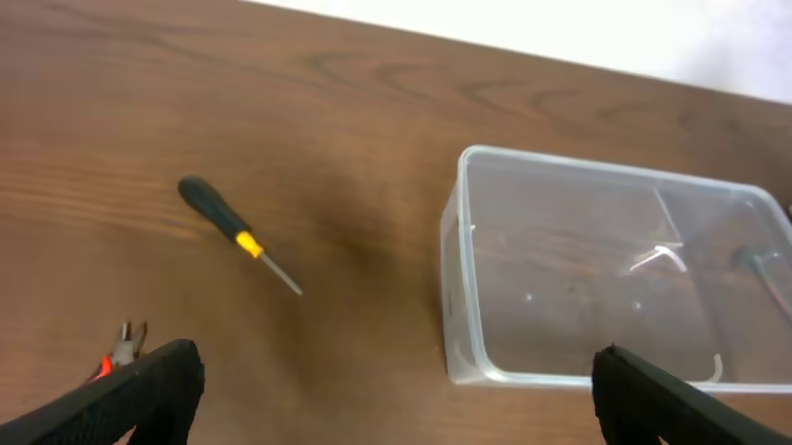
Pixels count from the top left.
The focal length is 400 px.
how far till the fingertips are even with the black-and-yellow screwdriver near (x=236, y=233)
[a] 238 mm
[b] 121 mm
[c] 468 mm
a
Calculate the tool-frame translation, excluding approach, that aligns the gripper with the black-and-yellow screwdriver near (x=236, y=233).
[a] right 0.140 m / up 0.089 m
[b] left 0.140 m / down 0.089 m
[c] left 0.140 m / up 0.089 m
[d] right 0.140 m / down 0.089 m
b
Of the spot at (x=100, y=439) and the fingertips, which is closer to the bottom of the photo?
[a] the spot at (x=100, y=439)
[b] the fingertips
a
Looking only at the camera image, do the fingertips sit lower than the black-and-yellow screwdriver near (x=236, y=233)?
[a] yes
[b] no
a
